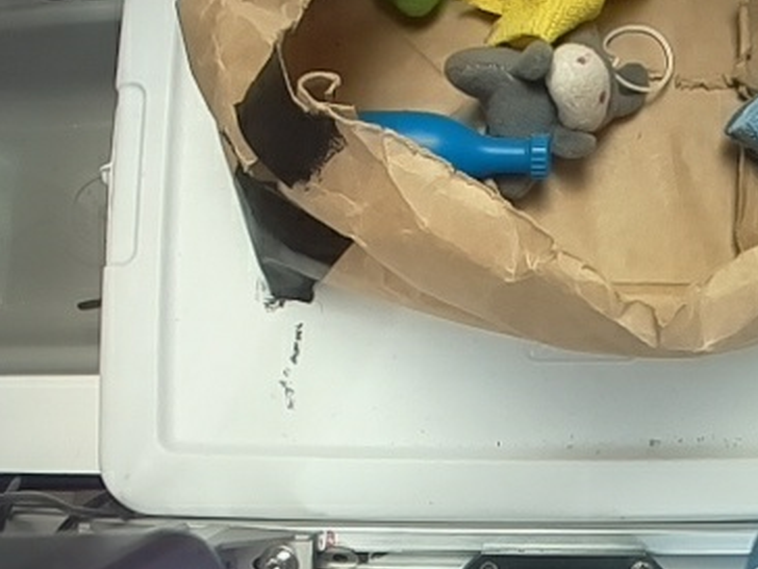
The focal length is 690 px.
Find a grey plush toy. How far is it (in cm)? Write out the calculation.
Position in the image: (565, 92)
Edges: (540, 40), (561, 157)
Span in pixels = sqrt((561 - 540)**2 + (157 - 40)**2) = 119 px
Physical span ~ 4.3 cm
Depth = focal length * physical span / span in pixels = 690 * 4.3 / 119 = 24.9 cm
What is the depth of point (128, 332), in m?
0.295
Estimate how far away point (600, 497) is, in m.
0.279
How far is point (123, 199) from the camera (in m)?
0.300
